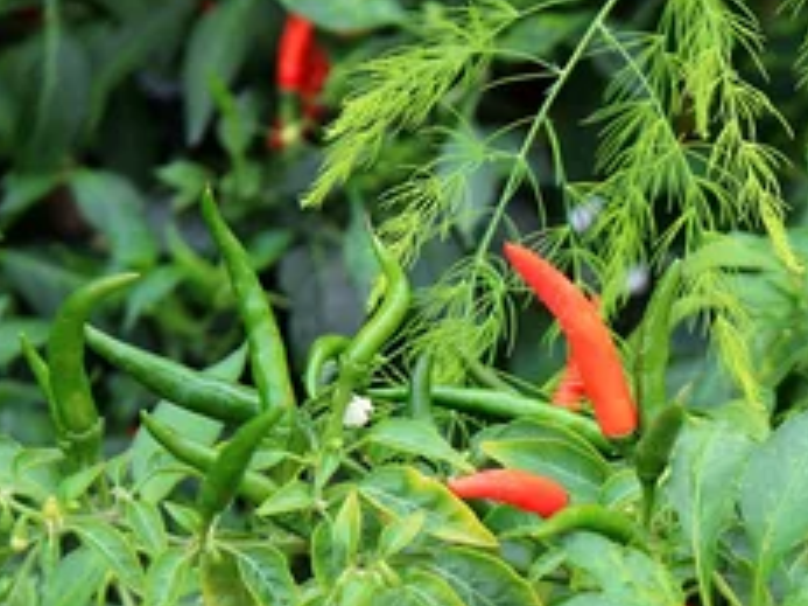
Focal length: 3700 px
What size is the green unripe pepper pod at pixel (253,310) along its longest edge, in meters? 0.061 m.
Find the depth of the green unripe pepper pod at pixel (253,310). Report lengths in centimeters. 99.4 cm.
